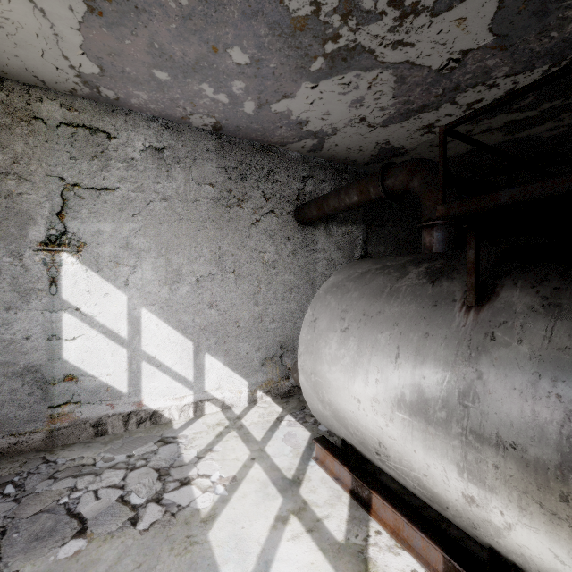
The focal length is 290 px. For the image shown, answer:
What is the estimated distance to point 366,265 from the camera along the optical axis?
490 centimetres

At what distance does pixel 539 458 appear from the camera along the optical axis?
2070 millimetres

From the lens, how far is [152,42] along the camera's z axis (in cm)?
438

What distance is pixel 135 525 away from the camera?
12.5ft

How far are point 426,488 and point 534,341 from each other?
199 cm

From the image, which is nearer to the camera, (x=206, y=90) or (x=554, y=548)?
(x=554, y=548)

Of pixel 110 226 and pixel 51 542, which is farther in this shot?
pixel 110 226

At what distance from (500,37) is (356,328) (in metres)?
4.84

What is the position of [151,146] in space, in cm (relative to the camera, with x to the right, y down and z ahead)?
(-297, -309, 632)

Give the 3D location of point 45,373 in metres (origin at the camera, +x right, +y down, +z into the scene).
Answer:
(-4.64, 1.68, 5.51)

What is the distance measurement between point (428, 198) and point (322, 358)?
9.86 ft

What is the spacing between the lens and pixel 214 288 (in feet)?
23.2

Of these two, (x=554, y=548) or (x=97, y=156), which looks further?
(x=97, y=156)

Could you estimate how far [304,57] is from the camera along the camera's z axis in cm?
466

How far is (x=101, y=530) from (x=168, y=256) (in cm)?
479

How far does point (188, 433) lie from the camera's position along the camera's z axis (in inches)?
239

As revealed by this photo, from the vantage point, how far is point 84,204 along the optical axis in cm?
575

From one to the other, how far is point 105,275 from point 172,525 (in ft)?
15.1

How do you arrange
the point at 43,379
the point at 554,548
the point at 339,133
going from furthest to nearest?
the point at 339,133, the point at 43,379, the point at 554,548

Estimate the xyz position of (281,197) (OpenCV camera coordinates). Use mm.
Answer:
(-136, -2431, 7898)

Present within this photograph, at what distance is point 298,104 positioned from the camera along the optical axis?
589cm

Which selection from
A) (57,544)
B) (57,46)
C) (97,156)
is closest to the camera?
(57,544)

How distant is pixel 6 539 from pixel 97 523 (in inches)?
39.3
